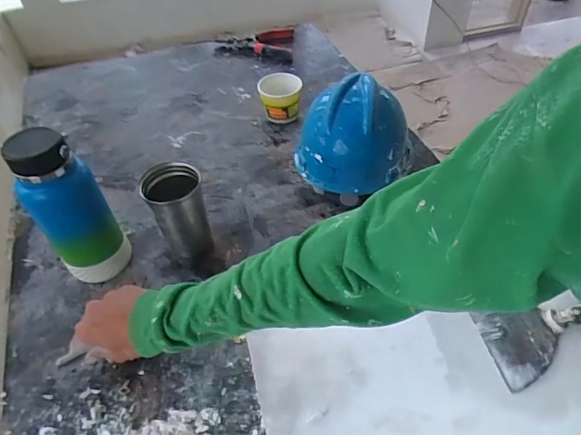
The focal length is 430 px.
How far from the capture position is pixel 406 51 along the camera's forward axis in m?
2.619

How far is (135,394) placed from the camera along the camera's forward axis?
569 millimetres

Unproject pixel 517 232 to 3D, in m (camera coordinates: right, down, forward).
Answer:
(0.139, 0.009, 0.254)

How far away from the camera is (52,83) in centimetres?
108.6

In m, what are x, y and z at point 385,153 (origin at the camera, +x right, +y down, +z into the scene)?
(0.161, -0.109, 0.714)

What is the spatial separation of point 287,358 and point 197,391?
0.122m

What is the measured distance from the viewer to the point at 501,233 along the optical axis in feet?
0.859

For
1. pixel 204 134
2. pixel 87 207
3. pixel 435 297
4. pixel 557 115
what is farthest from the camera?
pixel 204 134

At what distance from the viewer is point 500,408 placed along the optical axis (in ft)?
1.686

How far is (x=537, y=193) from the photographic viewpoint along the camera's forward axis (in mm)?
230

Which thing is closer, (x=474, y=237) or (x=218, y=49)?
(x=474, y=237)

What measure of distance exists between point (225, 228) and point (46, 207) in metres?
0.271

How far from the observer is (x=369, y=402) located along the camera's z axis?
530 millimetres

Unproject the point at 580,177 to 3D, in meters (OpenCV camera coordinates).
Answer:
(0.144, -0.020, 0.204)

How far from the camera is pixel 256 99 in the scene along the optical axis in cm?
100.4

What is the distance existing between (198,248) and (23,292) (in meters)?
0.266

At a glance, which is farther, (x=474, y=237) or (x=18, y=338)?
(x=18, y=338)

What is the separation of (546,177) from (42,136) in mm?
550

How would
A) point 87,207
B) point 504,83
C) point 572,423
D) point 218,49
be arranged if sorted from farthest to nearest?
point 504,83
point 218,49
point 87,207
point 572,423

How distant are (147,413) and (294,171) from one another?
479 millimetres

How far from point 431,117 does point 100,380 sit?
1.983 meters

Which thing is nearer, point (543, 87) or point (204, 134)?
point (543, 87)

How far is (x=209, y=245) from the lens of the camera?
0.714 metres
